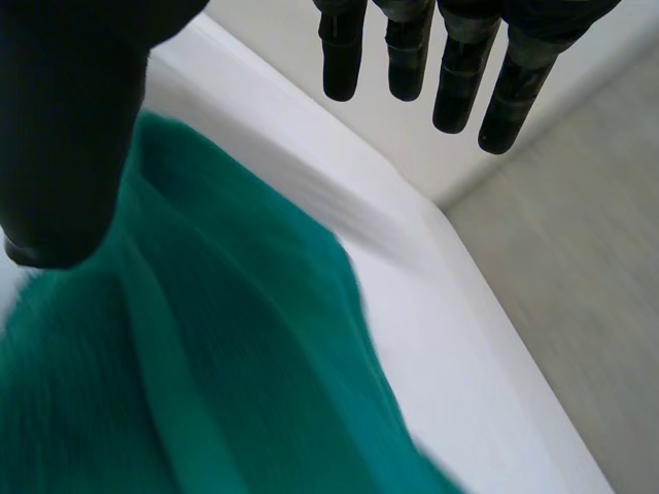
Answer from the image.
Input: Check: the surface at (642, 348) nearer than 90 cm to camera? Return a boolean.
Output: true
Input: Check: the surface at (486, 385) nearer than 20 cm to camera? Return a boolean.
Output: false
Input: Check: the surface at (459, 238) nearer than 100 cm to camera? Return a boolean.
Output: true
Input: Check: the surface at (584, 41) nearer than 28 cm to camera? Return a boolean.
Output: false
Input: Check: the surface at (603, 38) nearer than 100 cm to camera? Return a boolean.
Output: true
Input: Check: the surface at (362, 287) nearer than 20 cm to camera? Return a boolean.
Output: false
